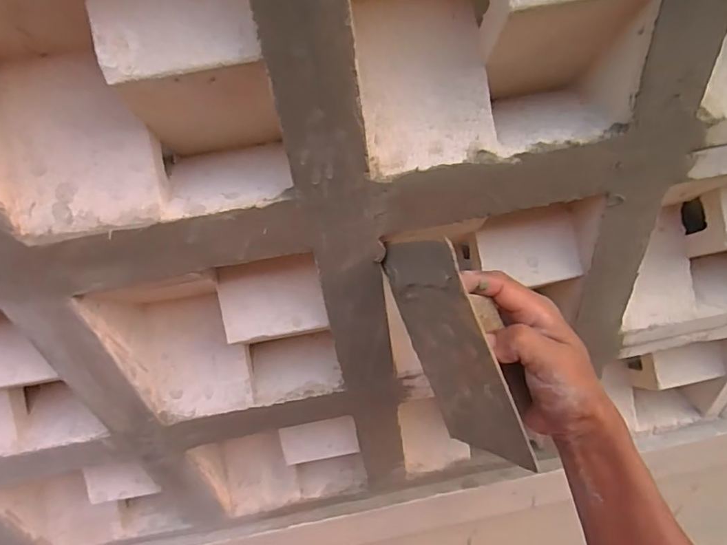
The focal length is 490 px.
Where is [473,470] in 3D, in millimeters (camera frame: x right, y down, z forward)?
(129, 231, 566)

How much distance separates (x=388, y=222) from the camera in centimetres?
31.3

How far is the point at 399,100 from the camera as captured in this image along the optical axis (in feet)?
0.959

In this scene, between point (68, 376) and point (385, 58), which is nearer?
point (385, 58)

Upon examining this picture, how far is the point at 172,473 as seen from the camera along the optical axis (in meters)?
0.470

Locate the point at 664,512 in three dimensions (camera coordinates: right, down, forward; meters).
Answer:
(0.192, 0.154, 0.309)

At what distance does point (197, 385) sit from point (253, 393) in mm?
48

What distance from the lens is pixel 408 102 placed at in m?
0.293

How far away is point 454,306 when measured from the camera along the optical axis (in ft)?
0.982

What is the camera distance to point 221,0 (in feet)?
0.792

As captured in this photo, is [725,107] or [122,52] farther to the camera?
[725,107]

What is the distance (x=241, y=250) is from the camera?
0.314 meters

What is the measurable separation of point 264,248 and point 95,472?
347mm

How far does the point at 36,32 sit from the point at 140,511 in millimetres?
506

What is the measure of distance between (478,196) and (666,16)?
13.3 centimetres

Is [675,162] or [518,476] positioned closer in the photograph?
[675,162]

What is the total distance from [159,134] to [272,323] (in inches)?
6.06

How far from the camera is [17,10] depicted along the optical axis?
24.6 cm

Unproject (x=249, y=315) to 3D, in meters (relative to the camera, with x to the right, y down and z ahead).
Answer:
(-0.087, 0.033, 0.374)

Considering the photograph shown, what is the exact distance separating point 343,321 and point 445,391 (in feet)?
0.296

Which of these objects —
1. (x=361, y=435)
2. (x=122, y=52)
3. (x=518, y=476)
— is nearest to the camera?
(x=122, y=52)

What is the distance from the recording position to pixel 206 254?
12.33 inches

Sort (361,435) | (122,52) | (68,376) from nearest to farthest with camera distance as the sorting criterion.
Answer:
(122,52) < (68,376) < (361,435)
